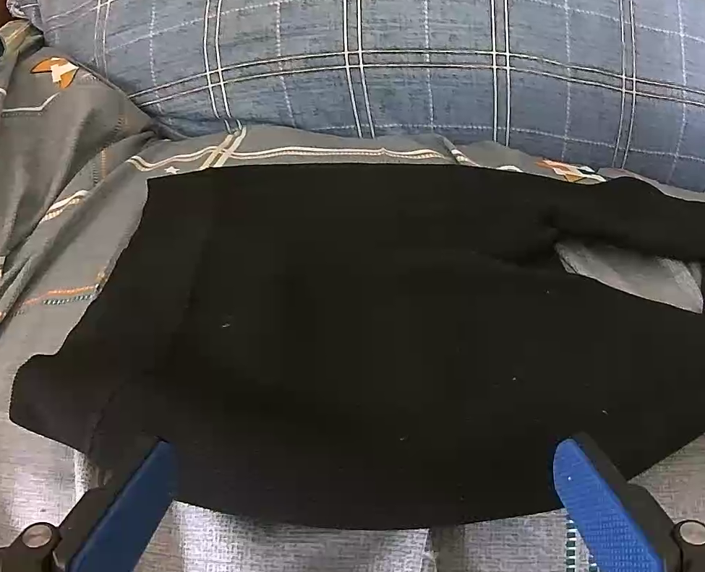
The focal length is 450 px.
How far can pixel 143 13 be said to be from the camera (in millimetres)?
423

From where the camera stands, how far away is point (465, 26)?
0.405m

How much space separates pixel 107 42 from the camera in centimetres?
43.8

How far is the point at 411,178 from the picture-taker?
0.296 metres

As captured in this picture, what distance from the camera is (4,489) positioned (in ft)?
0.509

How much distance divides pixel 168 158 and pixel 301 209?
225 millimetres

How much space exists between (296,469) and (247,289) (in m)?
0.109

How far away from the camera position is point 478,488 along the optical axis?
0.509 ft

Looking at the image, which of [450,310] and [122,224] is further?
[122,224]

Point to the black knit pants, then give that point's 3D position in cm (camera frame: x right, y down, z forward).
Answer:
(388, 342), at (1.7, 2.6, 20.5)

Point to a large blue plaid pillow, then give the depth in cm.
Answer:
[424, 3], 40.0 cm

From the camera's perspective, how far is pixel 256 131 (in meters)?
0.459

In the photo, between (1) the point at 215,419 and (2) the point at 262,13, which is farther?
(2) the point at 262,13

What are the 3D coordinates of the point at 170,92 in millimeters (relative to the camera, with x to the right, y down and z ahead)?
(-216, -232, 460)

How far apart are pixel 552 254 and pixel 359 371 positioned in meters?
0.154

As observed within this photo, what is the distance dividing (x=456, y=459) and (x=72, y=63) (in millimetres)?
555

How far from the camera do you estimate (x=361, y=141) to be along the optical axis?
43.3 cm

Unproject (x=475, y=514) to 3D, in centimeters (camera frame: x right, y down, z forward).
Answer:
(4.6, 8.6, 14.8)

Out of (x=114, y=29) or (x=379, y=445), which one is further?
(x=114, y=29)
